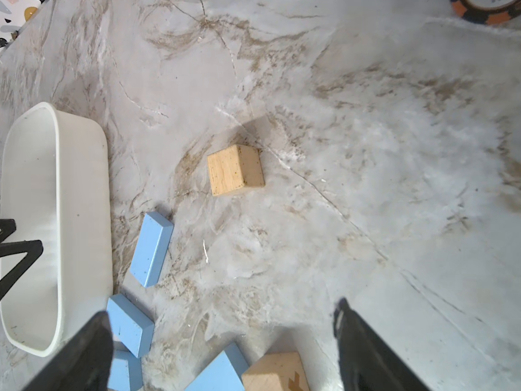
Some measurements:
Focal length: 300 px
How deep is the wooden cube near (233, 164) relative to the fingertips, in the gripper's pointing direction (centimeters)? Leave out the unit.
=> 12.7
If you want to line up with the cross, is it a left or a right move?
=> right
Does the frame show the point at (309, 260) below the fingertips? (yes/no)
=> no
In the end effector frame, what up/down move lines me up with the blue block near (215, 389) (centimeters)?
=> down 16.4
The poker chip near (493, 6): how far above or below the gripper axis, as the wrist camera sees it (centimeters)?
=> up 8.2
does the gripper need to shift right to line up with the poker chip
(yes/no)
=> yes
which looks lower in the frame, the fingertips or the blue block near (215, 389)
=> the blue block near (215, 389)
